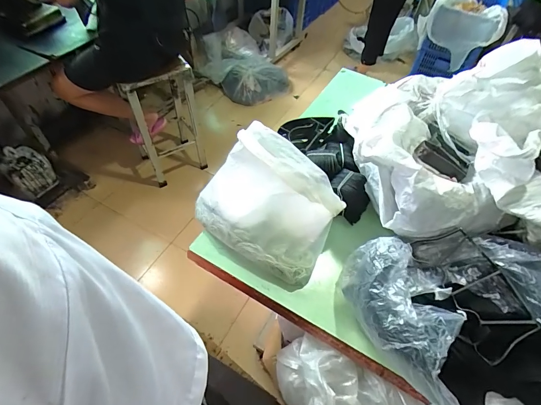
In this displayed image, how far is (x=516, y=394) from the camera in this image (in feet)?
2.010

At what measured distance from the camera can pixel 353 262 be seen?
727 mm

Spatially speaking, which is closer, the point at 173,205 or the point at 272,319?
the point at 272,319

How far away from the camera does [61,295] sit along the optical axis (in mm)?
140

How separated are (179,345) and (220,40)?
2118mm

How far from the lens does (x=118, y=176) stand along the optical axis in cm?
175.6

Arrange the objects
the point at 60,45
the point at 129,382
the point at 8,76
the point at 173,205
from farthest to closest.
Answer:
1. the point at 173,205
2. the point at 60,45
3. the point at 8,76
4. the point at 129,382

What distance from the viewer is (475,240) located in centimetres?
68.9

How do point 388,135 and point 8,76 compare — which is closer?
point 388,135

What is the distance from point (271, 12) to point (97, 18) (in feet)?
4.995

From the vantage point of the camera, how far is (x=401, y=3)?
239.0 centimetres

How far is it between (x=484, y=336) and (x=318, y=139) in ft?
2.168

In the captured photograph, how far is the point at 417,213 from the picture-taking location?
2.224 ft

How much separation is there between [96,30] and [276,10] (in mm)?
1587

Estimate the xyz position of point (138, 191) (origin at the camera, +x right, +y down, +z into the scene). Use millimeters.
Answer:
(-739, -64, 1775)

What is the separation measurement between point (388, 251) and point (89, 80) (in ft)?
4.343

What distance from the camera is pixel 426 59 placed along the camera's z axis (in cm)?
244.2

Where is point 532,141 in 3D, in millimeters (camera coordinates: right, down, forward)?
(529, -124, 638)

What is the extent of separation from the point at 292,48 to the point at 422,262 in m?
2.338

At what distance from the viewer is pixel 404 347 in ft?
1.788

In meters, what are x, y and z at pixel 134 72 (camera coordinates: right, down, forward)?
(-0.539, -0.517, 1.255)

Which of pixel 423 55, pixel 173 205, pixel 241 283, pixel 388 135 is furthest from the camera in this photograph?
pixel 423 55

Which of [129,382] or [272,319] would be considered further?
[272,319]
